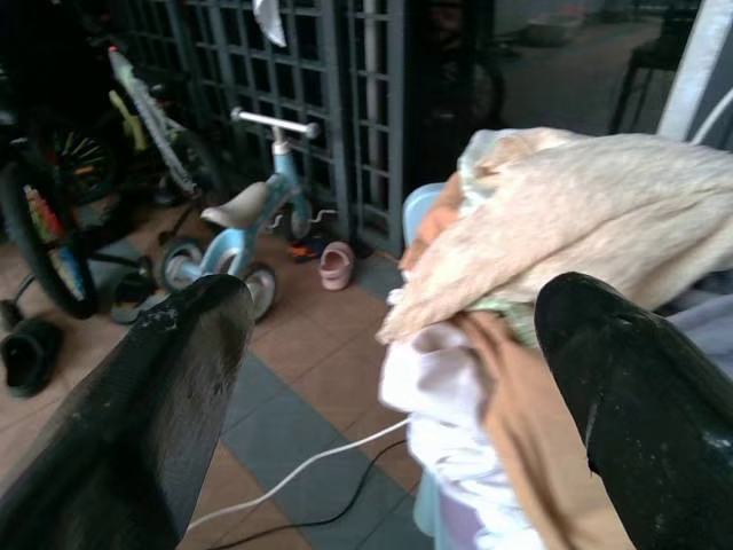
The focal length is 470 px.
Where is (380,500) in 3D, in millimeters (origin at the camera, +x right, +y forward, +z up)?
(21, 930, -453)

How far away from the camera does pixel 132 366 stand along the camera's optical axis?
0.207 ft

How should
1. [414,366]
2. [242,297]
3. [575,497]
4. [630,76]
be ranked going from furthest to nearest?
[630,76]
[414,366]
[575,497]
[242,297]

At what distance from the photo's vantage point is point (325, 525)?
0.899 meters

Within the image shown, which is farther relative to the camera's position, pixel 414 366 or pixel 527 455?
pixel 414 366

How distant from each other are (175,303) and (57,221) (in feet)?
5.002

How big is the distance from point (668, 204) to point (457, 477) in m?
0.216

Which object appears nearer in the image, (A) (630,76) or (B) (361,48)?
(A) (630,76)

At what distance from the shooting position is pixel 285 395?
1.125 metres

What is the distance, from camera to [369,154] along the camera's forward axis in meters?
1.397

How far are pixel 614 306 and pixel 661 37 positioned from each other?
109.8 cm

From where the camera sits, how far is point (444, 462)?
12.13 inches

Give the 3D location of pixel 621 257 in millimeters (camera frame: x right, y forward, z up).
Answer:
(145, 269, 9)

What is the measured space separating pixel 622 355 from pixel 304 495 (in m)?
0.990

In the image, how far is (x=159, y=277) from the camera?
1.351m

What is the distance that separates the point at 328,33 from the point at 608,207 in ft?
3.715

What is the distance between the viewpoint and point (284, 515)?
3.009ft

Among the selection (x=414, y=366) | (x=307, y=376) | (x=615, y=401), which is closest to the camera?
(x=615, y=401)

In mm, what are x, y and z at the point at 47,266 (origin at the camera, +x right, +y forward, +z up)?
(-781, 1126, 16)

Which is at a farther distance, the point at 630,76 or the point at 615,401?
the point at 630,76

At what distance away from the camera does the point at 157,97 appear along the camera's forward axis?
1.489 metres

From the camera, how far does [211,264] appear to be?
53.66 inches
